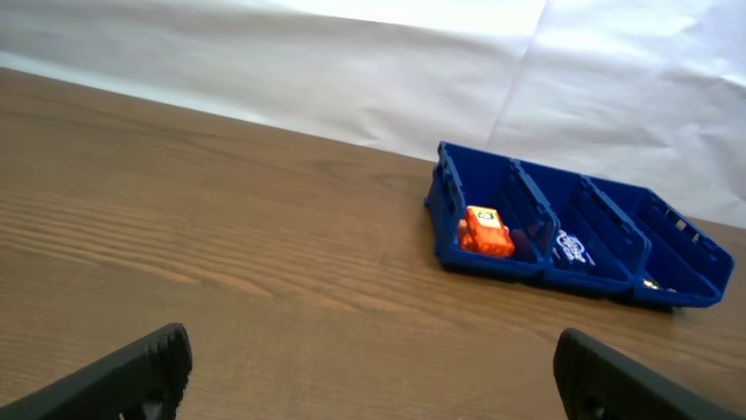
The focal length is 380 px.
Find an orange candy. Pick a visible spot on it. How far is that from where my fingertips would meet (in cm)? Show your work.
Where the fingertips would meet: pixel (365, 351), depth ≈ 9.6 cm
Orange candy: pixel (483, 231), depth ≈ 39.2 cm
Forward = object depth − fingertip depth = 39.2 − 9.6 = 29.6 cm
Right of the fingertips ≈ 12.3 cm
Down from the fingertips ≈ -1.4 cm
Total distance = √(forward² + right² + down²) = √(29.6² + 12.3² + (-1.4)²) = 32.1 cm
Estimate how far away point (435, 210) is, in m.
0.456
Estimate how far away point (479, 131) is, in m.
0.614
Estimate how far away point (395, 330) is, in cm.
31.3
